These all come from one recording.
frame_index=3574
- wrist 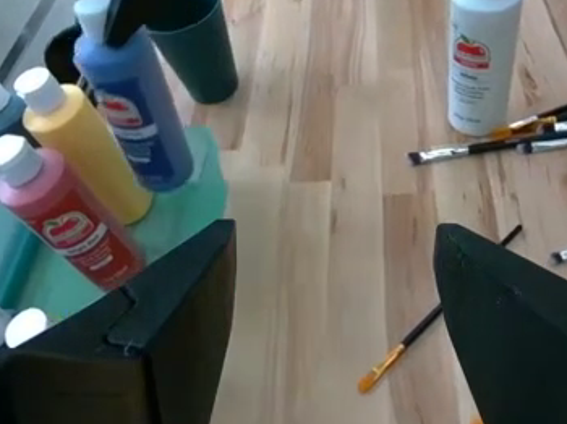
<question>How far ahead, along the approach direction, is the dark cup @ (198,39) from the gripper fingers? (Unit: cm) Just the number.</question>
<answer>40.1</answer>
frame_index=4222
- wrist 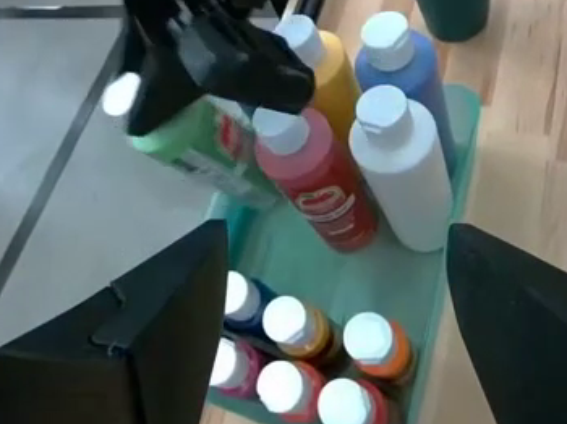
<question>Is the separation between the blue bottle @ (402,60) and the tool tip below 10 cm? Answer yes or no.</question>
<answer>No.</answer>
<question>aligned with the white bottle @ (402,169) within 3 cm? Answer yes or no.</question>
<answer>No.</answer>
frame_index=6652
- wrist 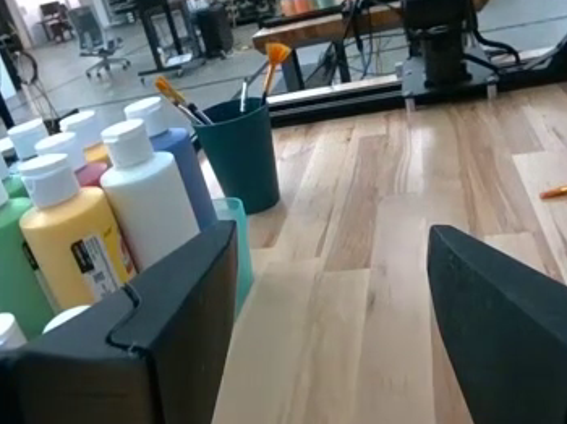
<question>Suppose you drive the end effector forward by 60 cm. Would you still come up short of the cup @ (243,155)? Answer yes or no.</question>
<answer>No.</answer>
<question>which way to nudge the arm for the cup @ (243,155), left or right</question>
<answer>left</answer>
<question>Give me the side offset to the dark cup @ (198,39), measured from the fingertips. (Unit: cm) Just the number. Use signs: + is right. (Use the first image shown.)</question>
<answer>-9.8</answer>
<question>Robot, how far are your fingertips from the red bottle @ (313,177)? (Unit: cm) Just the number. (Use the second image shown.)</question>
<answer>19.3</answer>
